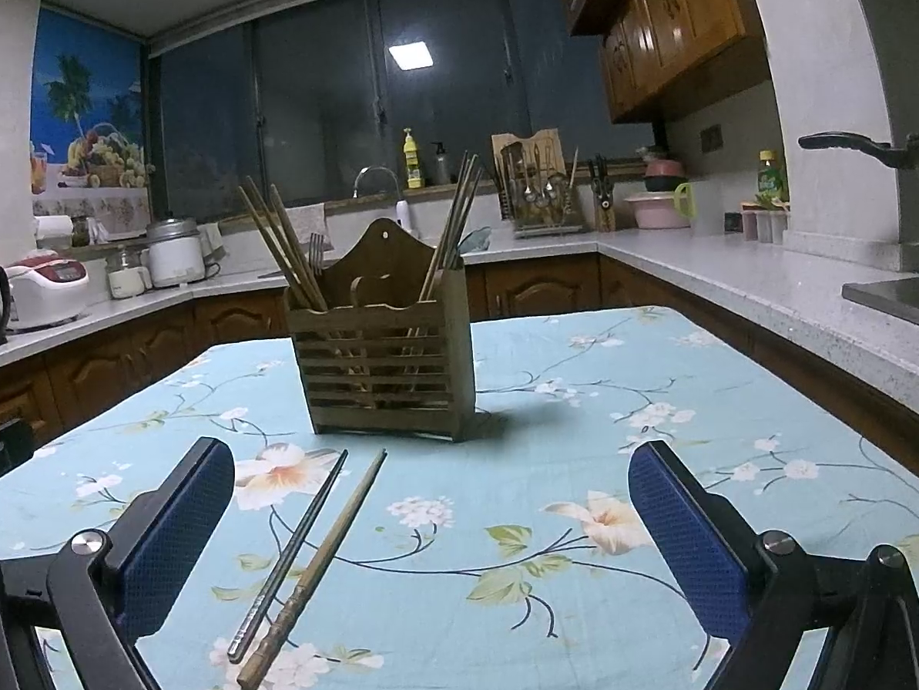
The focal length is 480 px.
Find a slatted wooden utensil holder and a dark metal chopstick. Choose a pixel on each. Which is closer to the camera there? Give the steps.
Slatted wooden utensil holder: at (386, 361), depth ≈ 38.2 cm
Dark metal chopstick: at (292, 549), depth ≈ 24.8 cm
Comparison: 24.8 < 38.2
Closer: dark metal chopstick
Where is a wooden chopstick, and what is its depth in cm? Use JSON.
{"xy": [253, 674], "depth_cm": 15.2}
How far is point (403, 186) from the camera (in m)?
2.056
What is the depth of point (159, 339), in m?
1.411
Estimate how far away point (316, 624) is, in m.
0.187
